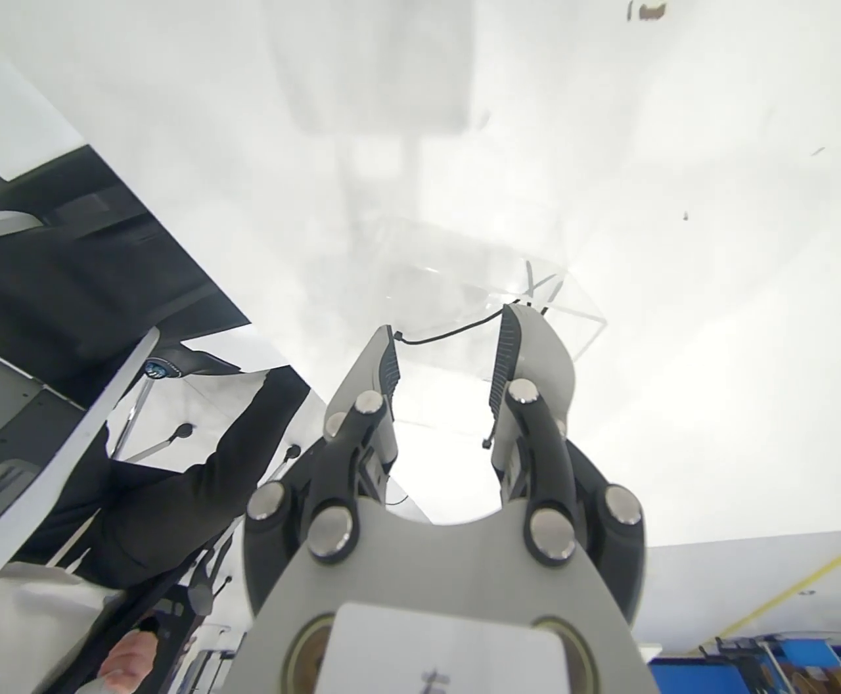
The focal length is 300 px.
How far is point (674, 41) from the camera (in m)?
0.098
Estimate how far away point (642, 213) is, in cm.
13.1
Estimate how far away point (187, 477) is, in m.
0.731
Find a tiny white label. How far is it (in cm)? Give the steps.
Pixel: (378, 649)
Edge pixels: (327, 648), (562, 648)
Size in the image = 562 - 327 = 235 px
True size ~ 3.7 cm
Depth = focal length * true size / size in the image = 300 * 3.7 / 235 = 4.7 cm
